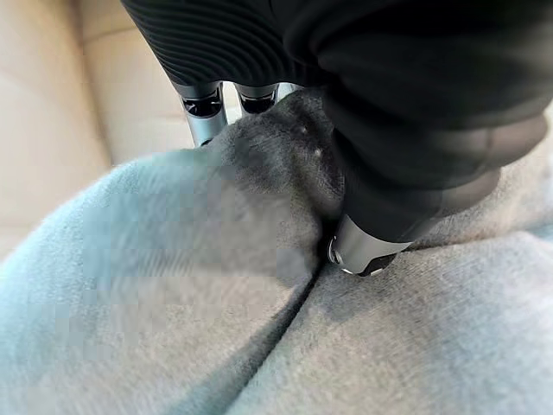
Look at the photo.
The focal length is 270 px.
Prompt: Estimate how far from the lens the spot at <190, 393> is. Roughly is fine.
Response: about 8 cm

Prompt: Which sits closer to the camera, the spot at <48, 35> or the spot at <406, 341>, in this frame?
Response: the spot at <406, 341>

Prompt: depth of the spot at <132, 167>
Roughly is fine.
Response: about 9 cm

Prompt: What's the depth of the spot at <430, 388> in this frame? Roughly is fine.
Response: about 8 cm

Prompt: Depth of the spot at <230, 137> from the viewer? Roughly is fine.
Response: about 9 cm

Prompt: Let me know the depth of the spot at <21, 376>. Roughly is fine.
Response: about 8 cm

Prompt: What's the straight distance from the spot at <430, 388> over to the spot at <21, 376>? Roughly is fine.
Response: about 12 cm

